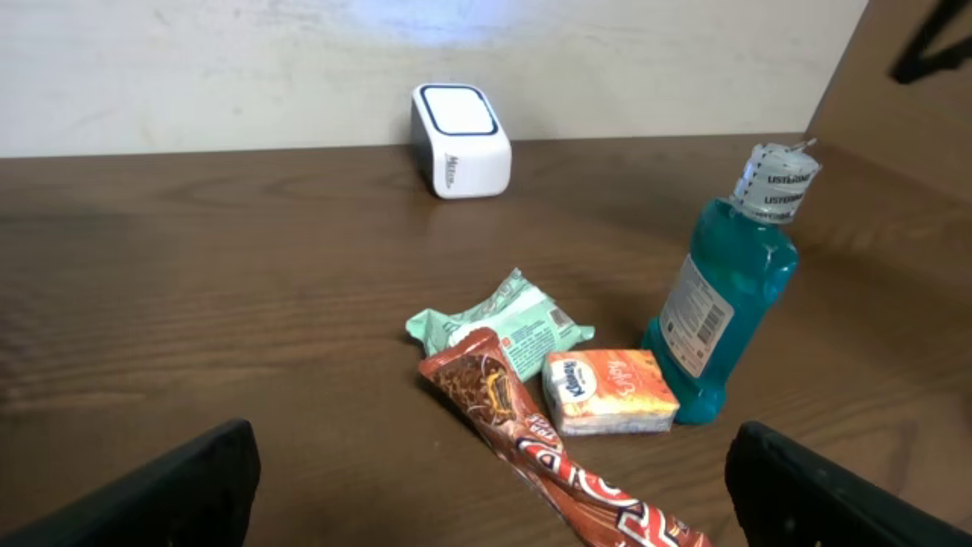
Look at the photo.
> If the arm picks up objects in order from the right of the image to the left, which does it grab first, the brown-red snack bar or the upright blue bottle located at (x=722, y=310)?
the upright blue bottle
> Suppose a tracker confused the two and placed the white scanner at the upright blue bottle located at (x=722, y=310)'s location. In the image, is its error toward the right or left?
right
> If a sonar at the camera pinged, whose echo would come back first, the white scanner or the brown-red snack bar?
the brown-red snack bar
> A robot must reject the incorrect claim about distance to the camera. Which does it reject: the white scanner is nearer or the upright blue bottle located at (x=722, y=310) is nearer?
the white scanner is nearer
